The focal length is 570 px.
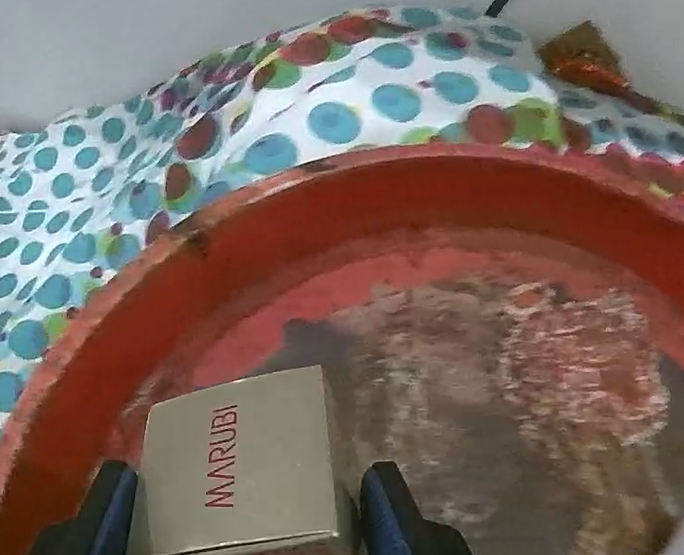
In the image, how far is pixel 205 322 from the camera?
204 mm

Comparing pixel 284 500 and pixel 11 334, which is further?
pixel 11 334

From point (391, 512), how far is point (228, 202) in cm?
13.2

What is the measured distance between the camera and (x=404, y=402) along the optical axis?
0.640 feet

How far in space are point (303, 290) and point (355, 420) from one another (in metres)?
0.06

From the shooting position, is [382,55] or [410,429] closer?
[410,429]

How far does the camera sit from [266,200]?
0.655ft

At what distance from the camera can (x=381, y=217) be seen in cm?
23.1

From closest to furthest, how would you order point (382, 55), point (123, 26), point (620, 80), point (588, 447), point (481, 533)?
1. point (481, 533)
2. point (588, 447)
3. point (382, 55)
4. point (620, 80)
5. point (123, 26)

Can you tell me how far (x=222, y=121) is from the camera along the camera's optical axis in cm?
31.0

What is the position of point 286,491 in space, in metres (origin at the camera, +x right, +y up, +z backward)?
(-0.010, -0.041, -0.102)

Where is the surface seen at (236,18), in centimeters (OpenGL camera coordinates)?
(-7.2, 19.5, -38.8)

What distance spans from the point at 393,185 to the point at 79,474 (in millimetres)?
157

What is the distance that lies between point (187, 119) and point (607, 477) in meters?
0.34

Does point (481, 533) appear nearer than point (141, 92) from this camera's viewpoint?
Yes

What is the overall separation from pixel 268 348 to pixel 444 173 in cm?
9.8

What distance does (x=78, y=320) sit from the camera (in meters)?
0.16

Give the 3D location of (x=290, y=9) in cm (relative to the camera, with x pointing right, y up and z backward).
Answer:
(-3.0, 19.3, -37.4)

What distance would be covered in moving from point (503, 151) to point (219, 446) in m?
0.17

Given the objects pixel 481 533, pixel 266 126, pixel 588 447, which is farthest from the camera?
pixel 266 126

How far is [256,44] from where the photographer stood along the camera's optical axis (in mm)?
369

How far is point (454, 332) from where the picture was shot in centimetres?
21.4

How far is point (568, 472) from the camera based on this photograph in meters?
0.18
